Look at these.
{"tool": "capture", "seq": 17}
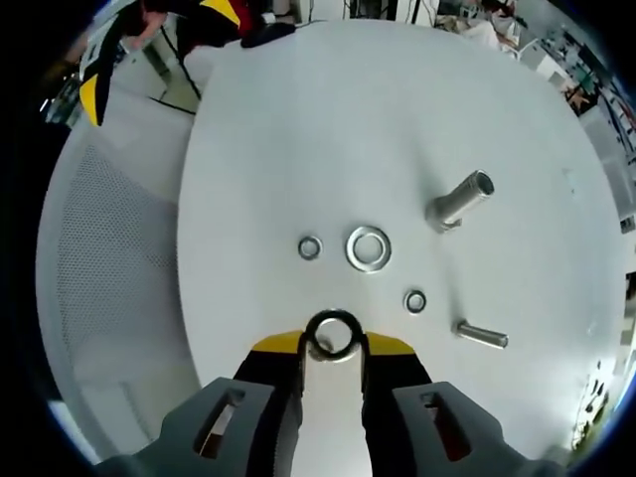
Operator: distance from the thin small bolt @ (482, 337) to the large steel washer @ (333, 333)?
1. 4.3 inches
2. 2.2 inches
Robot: 1. 4.3 inches
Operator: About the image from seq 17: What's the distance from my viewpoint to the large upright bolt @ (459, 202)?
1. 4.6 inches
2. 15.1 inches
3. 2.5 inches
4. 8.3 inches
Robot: 1. 4.6 inches
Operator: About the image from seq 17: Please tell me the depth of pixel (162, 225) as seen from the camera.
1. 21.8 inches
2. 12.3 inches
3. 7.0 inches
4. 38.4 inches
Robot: 3. 7.0 inches
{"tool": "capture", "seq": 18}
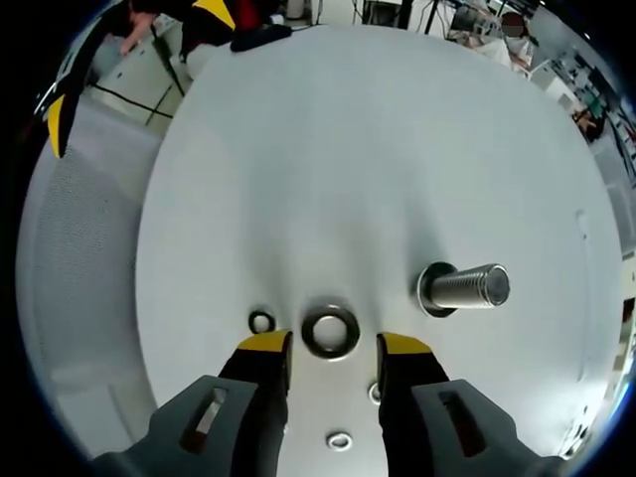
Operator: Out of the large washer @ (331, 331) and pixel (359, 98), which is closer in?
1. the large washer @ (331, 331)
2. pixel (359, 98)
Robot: 1. the large washer @ (331, 331)
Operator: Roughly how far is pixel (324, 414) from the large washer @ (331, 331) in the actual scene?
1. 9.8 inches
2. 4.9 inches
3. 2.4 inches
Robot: 3. 2.4 inches
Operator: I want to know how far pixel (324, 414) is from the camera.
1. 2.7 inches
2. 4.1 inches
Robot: 2. 4.1 inches
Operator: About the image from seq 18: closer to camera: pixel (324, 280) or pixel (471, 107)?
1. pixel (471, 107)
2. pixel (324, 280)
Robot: 2. pixel (324, 280)
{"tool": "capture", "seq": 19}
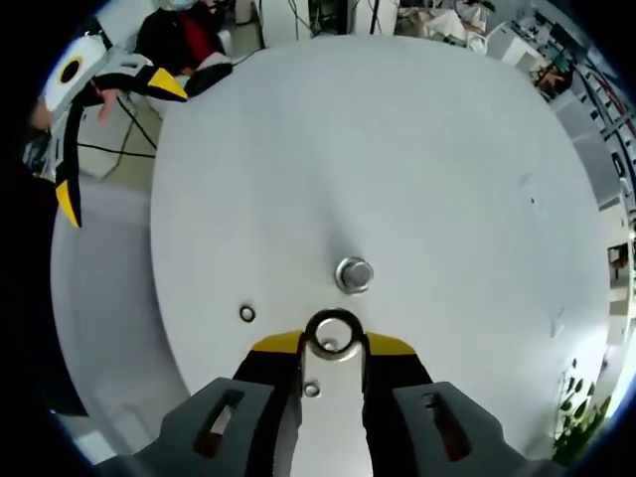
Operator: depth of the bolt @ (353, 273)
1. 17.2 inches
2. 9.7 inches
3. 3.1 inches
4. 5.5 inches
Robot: 4. 5.5 inches
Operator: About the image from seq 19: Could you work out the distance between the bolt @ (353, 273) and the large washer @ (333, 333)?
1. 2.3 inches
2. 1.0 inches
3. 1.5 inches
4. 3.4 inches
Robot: 4. 3.4 inches
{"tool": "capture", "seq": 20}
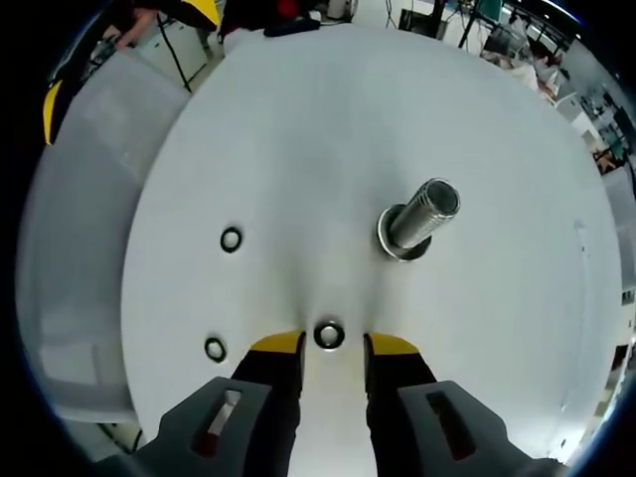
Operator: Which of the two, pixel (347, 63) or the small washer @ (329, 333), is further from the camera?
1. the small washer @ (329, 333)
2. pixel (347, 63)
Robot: 2. pixel (347, 63)
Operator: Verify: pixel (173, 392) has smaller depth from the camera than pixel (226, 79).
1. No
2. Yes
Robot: 2. Yes
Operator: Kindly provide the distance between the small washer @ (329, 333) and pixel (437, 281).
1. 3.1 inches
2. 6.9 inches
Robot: 1. 3.1 inches
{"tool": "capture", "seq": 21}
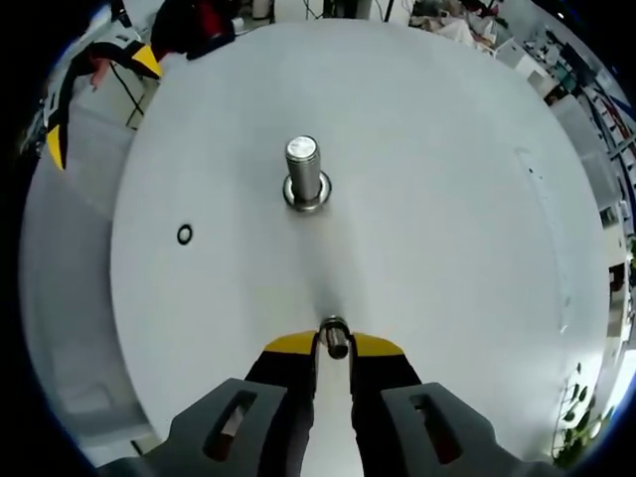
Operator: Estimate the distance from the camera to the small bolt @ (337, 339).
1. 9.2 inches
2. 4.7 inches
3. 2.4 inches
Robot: 2. 4.7 inches
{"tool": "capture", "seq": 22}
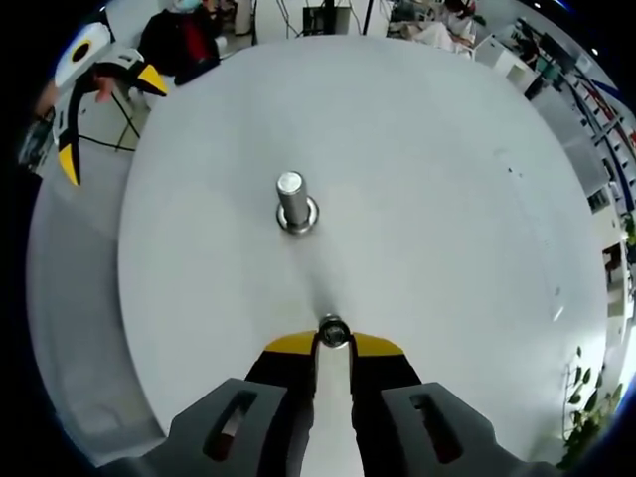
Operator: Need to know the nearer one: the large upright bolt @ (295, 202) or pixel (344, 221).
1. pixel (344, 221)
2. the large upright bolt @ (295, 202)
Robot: 2. the large upright bolt @ (295, 202)
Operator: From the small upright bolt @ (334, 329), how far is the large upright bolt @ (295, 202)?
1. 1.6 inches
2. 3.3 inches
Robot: 2. 3.3 inches
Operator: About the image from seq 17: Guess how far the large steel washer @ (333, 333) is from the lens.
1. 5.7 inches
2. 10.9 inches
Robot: 1. 5.7 inches
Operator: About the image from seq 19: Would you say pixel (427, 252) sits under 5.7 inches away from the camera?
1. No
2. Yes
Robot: 1. No
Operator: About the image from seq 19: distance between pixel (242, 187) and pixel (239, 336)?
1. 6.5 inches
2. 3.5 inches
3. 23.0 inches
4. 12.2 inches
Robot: 1. 6.5 inches
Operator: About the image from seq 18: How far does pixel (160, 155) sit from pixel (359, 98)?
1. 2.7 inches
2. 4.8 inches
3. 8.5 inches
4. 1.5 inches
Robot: 3. 8.5 inches
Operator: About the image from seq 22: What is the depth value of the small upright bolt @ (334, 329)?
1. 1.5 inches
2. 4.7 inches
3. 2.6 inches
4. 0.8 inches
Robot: 2. 4.7 inches
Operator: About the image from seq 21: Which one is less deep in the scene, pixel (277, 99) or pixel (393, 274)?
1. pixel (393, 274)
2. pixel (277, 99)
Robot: 1. pixel (393, 274)
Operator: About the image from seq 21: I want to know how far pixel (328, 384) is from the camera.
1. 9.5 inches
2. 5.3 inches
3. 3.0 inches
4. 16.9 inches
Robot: 2. 5.3 inches
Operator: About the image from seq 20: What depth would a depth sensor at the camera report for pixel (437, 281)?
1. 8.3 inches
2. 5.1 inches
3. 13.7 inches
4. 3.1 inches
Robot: 2. 5.1 inches
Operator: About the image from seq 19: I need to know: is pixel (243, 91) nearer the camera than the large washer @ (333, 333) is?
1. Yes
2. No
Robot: 2. No
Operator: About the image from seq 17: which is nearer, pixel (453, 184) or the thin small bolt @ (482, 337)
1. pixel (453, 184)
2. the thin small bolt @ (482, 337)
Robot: 2. the thin small bolt @ (482, 337)
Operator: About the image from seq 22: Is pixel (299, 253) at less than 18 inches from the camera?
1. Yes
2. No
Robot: 1. Yes
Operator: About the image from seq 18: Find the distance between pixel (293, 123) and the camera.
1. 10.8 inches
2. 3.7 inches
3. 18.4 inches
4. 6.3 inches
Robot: 4. 6.3 inches
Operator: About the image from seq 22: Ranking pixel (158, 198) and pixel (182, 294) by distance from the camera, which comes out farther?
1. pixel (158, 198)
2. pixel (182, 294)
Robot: 1. pixel (158, 198)
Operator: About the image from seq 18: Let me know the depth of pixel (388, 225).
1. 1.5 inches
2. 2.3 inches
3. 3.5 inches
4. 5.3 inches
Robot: 4. 5.3 inches
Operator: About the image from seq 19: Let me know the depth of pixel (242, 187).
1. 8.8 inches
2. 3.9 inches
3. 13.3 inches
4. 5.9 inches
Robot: 1. 8.8 inches
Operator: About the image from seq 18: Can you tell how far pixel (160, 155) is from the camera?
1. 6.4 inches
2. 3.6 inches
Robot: 1. 6.4 inches
